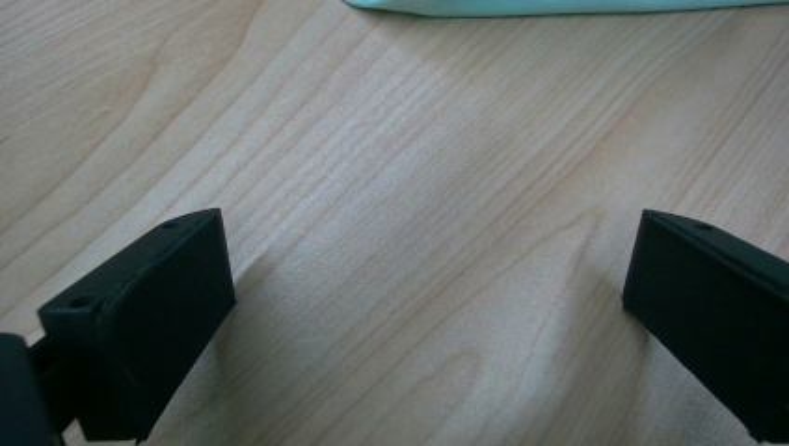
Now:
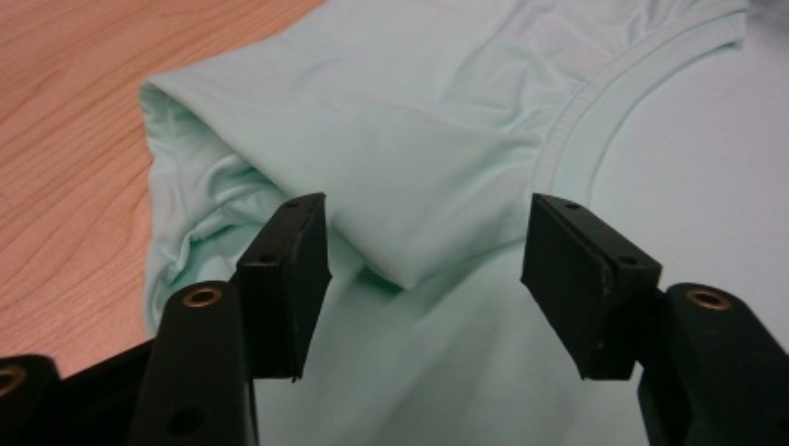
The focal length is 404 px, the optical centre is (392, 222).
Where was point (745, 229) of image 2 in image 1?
out of view
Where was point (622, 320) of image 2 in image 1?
on the gripper
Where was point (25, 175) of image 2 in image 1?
out of view
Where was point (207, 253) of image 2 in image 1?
out of view
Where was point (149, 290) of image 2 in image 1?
out of view
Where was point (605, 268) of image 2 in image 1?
on the gripper
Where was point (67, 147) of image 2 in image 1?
out of view
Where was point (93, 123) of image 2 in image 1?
out of view
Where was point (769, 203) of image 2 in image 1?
out of view
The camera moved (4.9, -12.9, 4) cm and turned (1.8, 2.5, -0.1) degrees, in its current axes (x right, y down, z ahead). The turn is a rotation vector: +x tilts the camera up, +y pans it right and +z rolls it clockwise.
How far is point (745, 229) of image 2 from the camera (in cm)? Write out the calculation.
Same point in image 1: out of view, so can't triangulate
Estimated depth ≈ 13.1 cm
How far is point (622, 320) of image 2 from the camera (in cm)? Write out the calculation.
Same point in image 1: it moves with the camera, so can't triangulate
Estimated depth ≈ 7.3 cm
